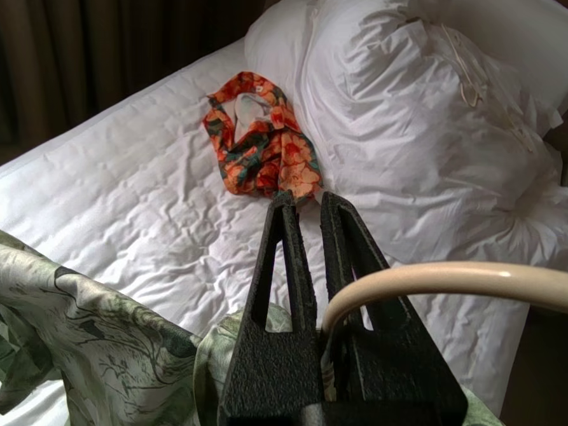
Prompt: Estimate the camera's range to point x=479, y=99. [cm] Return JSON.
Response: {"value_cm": 96.2}

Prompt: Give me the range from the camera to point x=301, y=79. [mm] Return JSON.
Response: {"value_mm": 1108}

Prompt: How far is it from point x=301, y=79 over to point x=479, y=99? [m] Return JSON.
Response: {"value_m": 0.446}

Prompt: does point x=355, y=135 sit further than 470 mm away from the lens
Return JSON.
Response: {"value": true}

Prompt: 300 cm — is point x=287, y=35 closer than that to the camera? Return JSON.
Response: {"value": true}

